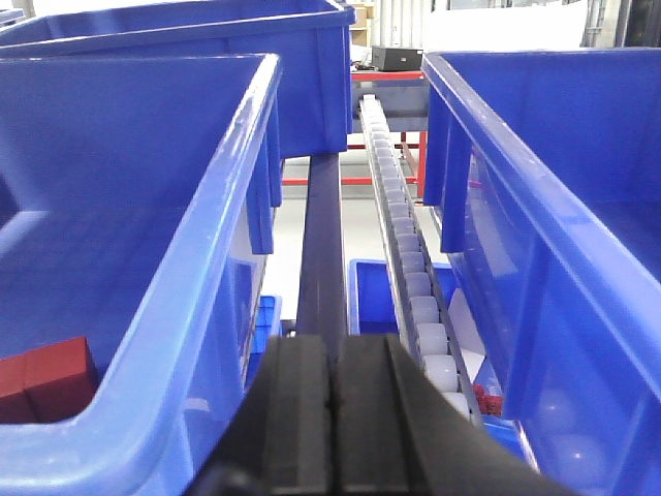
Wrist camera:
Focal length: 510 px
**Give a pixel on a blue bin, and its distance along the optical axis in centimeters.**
(196, 270), 16.9 cm

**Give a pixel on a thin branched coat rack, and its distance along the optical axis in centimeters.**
This photo doesn't show any thin branched coat rack.

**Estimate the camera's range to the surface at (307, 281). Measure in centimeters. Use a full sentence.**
The camera depth at the surface at (307, 281) is 44.1 cm.

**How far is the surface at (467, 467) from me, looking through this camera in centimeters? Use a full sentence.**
Relative to the camera, the surface at (467, 467) sits at a depth of 6.7 cm.

